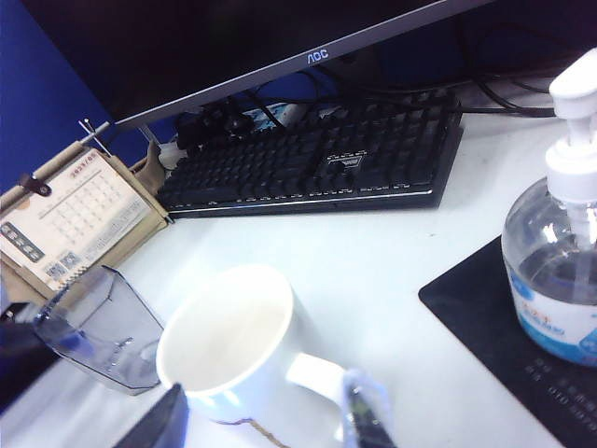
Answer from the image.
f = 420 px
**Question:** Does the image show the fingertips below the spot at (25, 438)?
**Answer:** no

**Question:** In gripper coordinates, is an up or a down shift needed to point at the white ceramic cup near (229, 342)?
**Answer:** down

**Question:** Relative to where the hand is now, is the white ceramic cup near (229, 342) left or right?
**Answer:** left

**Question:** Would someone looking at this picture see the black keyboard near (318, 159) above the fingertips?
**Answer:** yes

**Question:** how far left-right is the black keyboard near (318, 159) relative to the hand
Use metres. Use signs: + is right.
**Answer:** +0.02

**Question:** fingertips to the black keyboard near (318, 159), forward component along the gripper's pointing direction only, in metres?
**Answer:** 0.39

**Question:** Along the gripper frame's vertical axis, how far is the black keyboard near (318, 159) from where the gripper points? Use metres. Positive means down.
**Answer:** +0.11

